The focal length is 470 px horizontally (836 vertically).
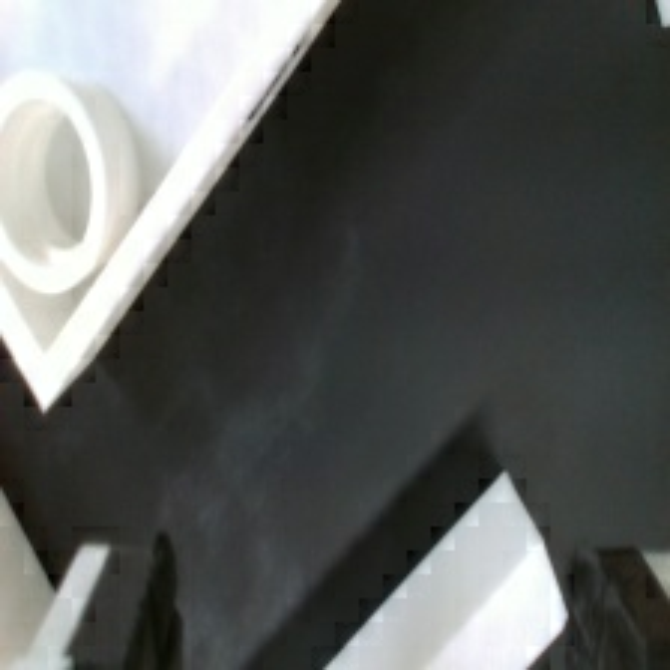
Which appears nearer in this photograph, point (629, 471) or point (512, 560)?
point (512, 560)

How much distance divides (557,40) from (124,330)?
15.4 cm

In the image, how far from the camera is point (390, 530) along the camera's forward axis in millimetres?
176

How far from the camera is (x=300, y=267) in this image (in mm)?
161

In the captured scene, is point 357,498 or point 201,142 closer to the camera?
point 201,142

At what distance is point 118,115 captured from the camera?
0.473ft

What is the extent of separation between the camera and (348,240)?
16.1 cm

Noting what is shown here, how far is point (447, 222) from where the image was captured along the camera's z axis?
0.163 m

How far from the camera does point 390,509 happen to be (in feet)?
0.575

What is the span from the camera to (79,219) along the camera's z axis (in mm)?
150

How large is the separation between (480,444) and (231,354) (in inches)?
3.61

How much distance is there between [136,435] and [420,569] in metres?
0.105

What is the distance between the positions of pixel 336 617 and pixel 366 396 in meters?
0.050

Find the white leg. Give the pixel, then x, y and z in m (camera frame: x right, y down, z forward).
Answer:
[480,569], at (0.047, 0.045, 0.158)

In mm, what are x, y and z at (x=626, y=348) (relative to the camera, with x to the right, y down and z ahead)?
(105, 4, 174)

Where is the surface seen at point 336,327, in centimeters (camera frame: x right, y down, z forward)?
(-0.1, 0.0, 16.4)

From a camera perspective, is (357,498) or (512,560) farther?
(357,498)

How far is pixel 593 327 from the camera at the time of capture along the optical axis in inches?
6.76
